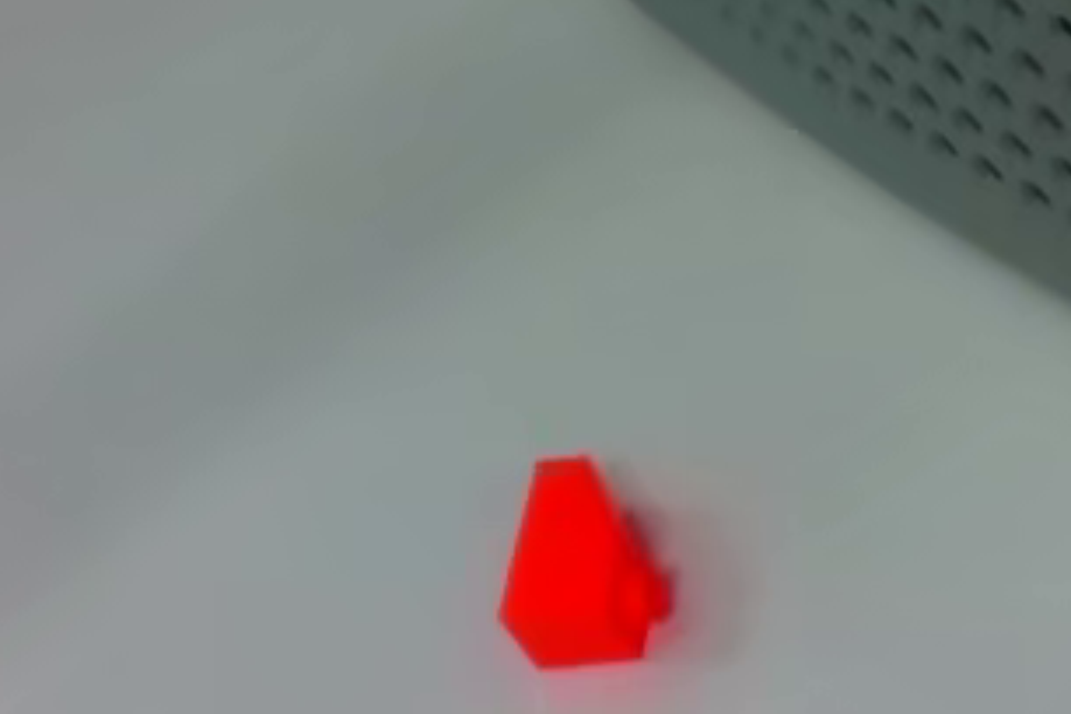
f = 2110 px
grip width for the small red block = 22 mm
est. length of the small red block = 32 mm
measured depth of the small red block = 322 mm
